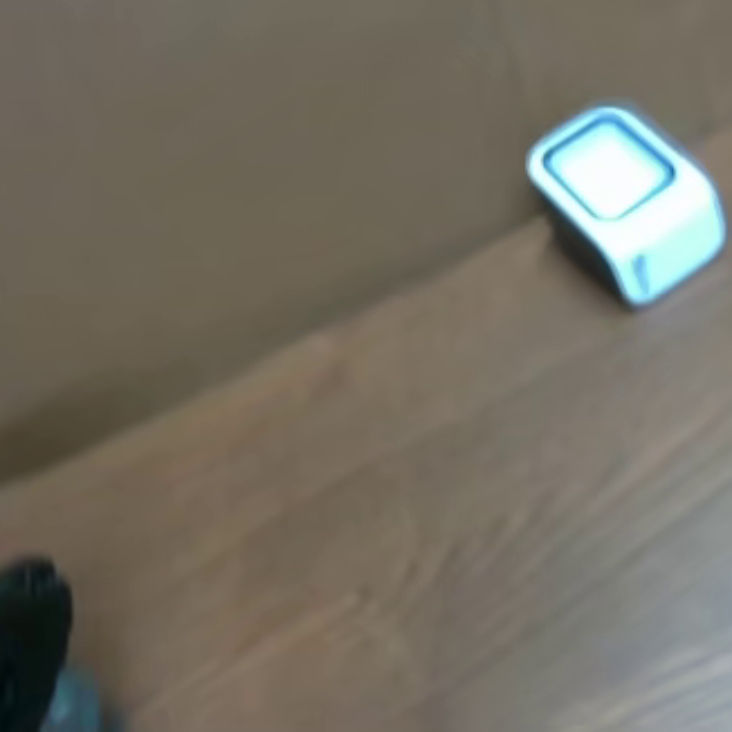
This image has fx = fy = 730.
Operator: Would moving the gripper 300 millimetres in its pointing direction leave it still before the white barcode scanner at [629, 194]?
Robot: yes
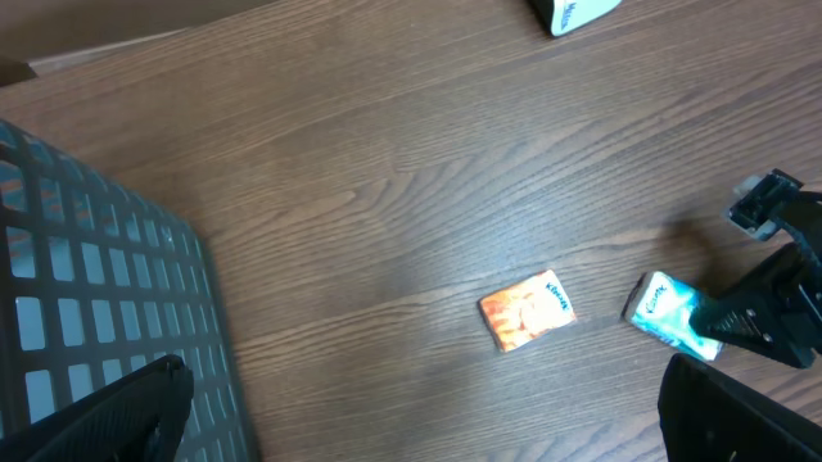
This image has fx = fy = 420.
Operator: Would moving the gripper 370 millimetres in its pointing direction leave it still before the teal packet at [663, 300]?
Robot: no
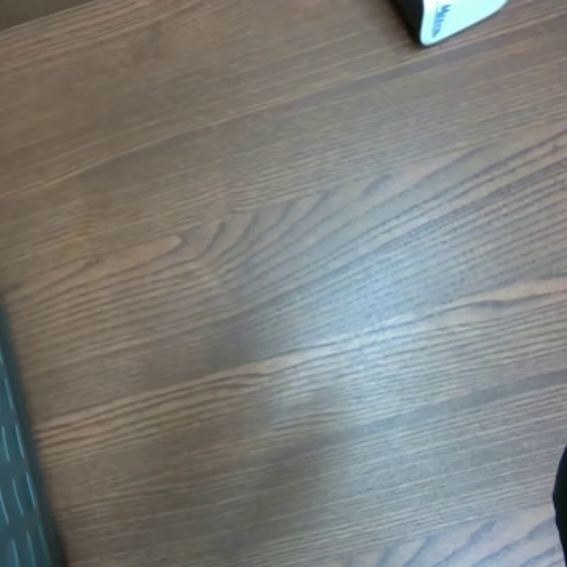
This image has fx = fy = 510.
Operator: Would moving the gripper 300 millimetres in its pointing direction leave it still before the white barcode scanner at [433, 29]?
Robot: yes
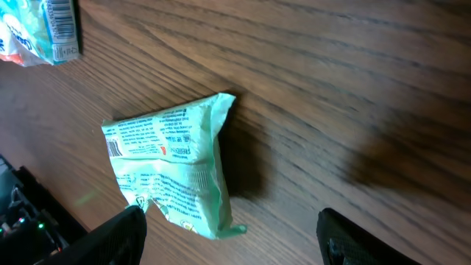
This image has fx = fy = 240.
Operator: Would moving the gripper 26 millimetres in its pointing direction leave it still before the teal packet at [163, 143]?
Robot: yes
